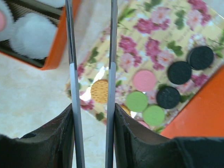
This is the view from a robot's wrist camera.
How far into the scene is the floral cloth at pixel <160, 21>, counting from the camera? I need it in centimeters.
It's 30.2 cm away.
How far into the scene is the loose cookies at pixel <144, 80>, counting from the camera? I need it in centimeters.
It's 30.8 cm away.
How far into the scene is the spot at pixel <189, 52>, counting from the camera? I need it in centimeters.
It's 30.9 cm away.
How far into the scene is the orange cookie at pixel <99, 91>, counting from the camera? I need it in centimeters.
It's 30.7 cm away.
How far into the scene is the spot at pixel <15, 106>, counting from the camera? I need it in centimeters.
It's 32.5 cm away.
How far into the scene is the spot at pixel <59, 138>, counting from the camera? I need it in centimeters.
It's 7.1 cm away.
